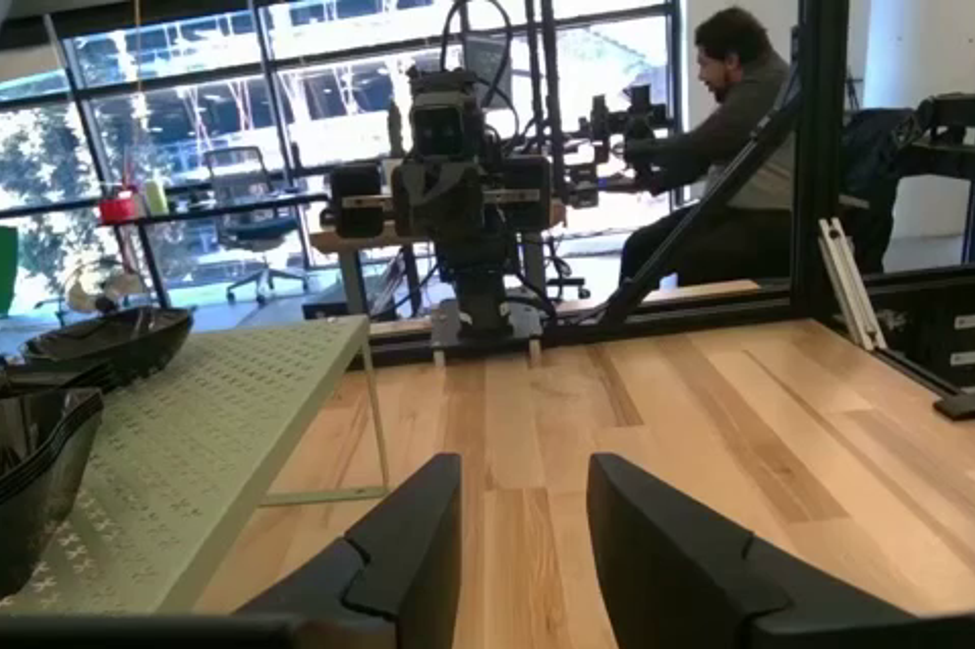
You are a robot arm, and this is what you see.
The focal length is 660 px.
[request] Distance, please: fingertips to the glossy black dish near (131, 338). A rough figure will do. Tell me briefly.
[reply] About 32 centimetres from the glossy black dish near (131, 338).
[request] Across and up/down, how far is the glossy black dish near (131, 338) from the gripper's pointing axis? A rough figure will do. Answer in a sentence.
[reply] The in-plane displacement from the gripper axis to the glossy black dish near (131, 338) amounts to 20 centimetres left and 5 centimetres down.
